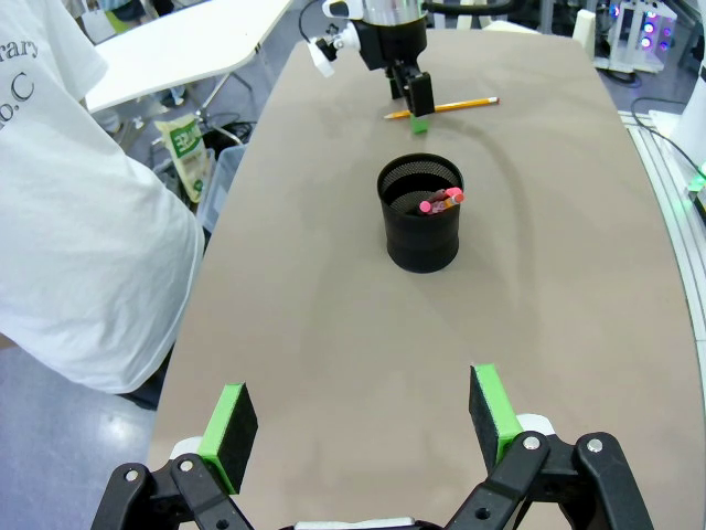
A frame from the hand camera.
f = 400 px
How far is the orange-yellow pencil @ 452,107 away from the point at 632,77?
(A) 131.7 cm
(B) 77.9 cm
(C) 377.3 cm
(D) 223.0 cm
(D) 223.0 cm

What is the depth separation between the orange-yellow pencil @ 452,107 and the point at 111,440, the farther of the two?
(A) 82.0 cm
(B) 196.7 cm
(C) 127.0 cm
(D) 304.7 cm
(A) 82.0 cm

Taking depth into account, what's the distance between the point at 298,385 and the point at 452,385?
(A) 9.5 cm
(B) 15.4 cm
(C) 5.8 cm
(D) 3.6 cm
(B) 15.4 cm

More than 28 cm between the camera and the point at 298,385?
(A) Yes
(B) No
(A) Yes

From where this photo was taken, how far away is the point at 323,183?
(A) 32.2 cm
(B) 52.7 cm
(B) 52.7 cm

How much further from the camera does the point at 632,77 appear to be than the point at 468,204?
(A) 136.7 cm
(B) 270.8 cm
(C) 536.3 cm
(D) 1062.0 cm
(A) 136.7 cm

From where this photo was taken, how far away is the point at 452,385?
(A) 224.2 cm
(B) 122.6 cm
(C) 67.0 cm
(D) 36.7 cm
(D) 36.7 cm

